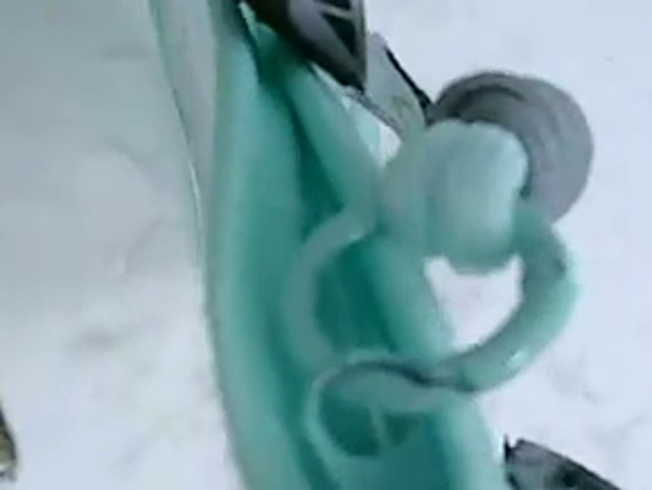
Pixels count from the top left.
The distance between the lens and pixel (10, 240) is 27.6 cm.
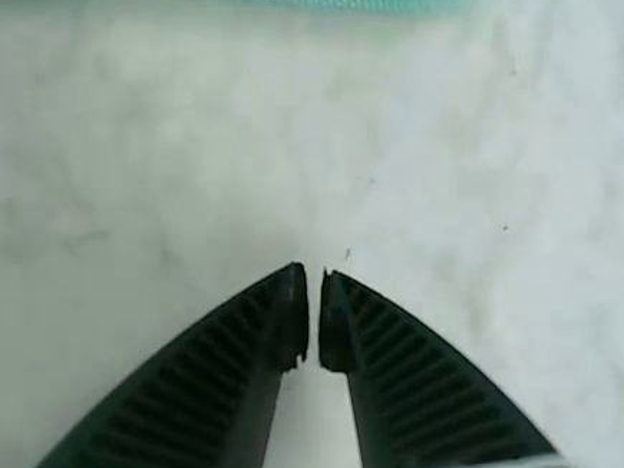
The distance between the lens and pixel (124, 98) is 17.5 cm.
